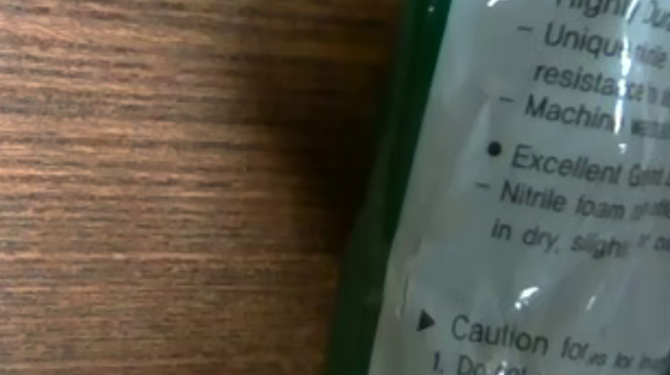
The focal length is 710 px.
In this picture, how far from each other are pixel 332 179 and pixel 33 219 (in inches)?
1.43

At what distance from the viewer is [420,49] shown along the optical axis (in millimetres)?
76

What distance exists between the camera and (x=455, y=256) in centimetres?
7.9

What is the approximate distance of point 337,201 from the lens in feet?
0.295

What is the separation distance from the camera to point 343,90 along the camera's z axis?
8.6 centimetres

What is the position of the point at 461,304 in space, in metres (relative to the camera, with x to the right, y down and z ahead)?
(0.014, 0.013, 0.080)

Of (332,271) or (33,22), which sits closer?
(33,22)

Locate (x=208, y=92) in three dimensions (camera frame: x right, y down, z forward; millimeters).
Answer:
(-15, -11, 81)

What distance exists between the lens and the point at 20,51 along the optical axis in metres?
0.073

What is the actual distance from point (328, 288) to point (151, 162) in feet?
0.095

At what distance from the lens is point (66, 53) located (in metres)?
0.074

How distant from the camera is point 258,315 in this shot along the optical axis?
9.2cm

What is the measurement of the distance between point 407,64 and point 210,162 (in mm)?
25

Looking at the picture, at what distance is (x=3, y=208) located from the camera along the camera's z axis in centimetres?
7.7

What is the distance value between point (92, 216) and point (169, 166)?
0.011 metres

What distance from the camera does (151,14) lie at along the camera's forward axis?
0.249ft

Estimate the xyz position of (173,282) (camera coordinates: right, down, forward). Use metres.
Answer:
(-0.020, 0.012, 0.087)

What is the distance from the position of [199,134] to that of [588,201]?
4.3 cm
